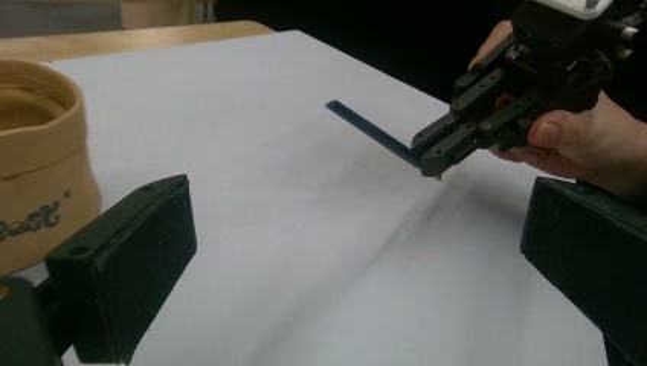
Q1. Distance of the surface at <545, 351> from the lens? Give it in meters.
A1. Roughly 0.212 m

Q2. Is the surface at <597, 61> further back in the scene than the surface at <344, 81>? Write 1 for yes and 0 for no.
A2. 0

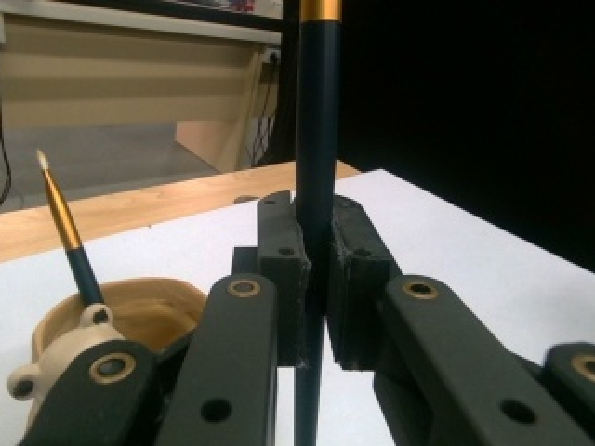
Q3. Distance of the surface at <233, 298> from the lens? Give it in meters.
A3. Roughly 0.070 m

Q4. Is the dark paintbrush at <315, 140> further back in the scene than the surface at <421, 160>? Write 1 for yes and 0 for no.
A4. 0

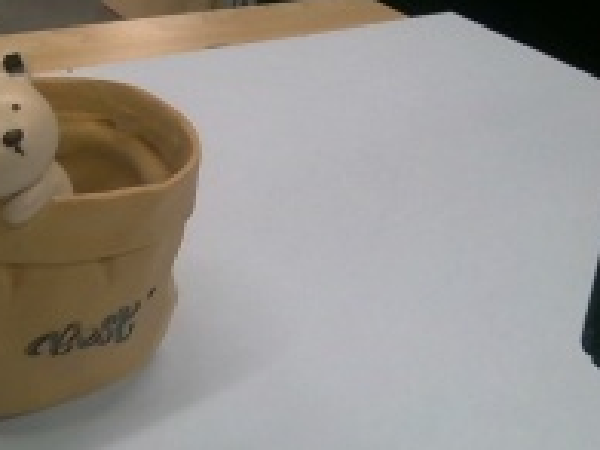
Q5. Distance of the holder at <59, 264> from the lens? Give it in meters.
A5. Roughly 0.156 m

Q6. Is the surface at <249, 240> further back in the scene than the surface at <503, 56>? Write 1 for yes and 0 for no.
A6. 0

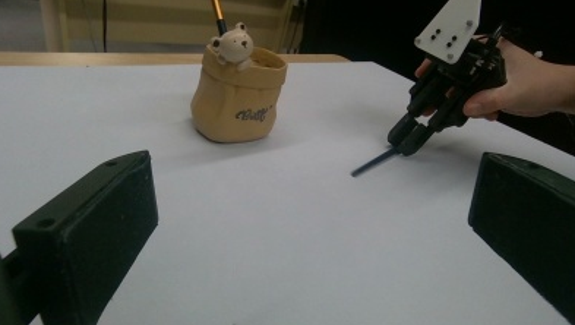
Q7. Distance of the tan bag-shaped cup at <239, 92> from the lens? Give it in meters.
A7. Roughly 0.273 m

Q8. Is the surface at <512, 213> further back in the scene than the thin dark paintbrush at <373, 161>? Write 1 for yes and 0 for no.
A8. 0

